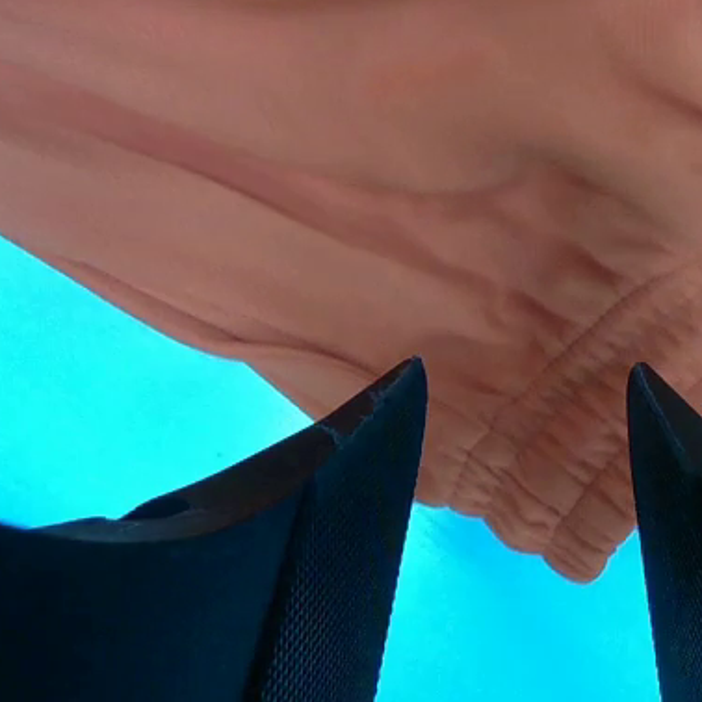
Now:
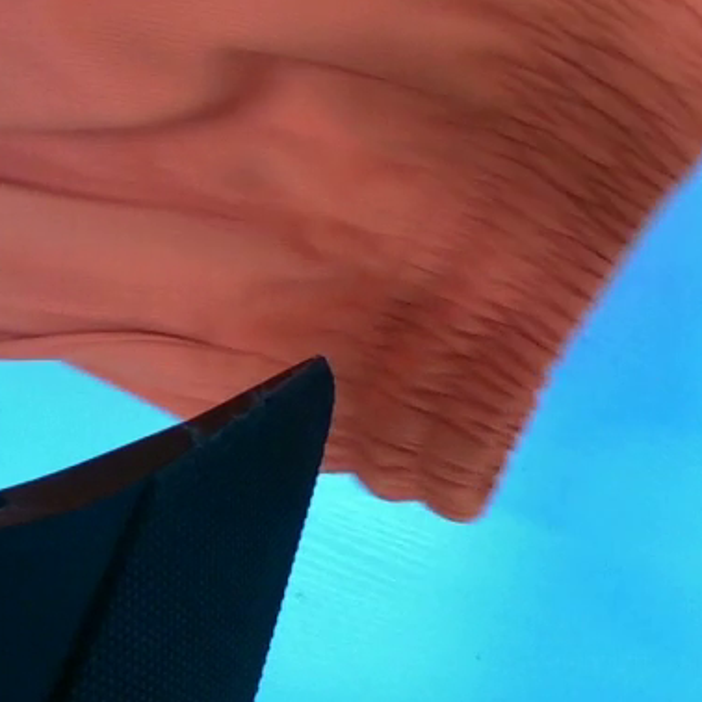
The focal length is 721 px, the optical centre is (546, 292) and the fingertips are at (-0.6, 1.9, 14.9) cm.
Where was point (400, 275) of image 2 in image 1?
[574, 358]
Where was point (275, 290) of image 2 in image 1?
[453, 344]
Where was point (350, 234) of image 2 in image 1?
[540, 314]
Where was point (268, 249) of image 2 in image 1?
[458, 308]
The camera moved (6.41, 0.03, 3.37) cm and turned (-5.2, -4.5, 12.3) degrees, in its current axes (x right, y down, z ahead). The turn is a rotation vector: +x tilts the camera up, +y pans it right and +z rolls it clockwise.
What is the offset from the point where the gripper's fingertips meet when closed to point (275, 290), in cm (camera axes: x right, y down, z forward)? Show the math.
Match in image 1: (453, 344)
Lens distortion: small
Corrected for the turn = (453, 344) rotated by (5.2, 4.5, -12.3) degrees = (516, 291)
Disparity in x = 516 - 275 = 241 px
Pixels from centre = 516 - 546 = -30 px
Depth = (focal length * move right - pixels from centre * move ahead) / disparity = (721 * 6.41 - (-30) * 3.37) / 241 = (4621.61 - (-101.1)) / 241 = 4722.71 / 241 = 19.6 cm
Right of the camera = (x - centre x) * depth / focal length = (275 - 546) * 19.6 / 721 = -7.4 cm
Down from the camera = (y - centre y) * depth / focal length = (290 - 292) * 19.6 / 721 = -0.1 cm
From the fingertips = (right, down, depth) - fingertips = (-7.4, -0.1, 19.6) - (-0.6, 1.9, 14.9) = (-6.8, -2.0, 4.7) cm
Between the fingers? no
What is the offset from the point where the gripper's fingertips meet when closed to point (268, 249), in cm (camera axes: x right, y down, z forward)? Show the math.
Match in image 1: (458, 308)
Lens distortion: small
Corrected for the turn = (458, 308) rotated by (5.2, 4.5, -12.3) degrees = (513, 255)
Disparity in x = 513 - 268 = 245 px
Pixels from centre = 513 - 546 = -33 px
Depth = (focal length * move right - pixels from centre * move ahead) / disparity = (721 * 6.41 - (-33) * 3.37) / 245 = (4621.61 - (-111.21)) / 245 = 4732.82 / 245 = 19.3 cm
Right of the camera = (x - centre x) * depth / focal length = (268 - 546) * 19.3 / 721 = -7.4 cm
Down from the camera = (y - centre y) * depth / focal length = (249 - 292) * 19.3 / 721 = -1.2 cm
From the fingertips = (right, down, depth) - fingertips = (-7.4, -1.2, 19.3) - (-0.6, 1.9, 14.9) = (-6.8, -3.1, 4.4) cm
Between the fingers? no
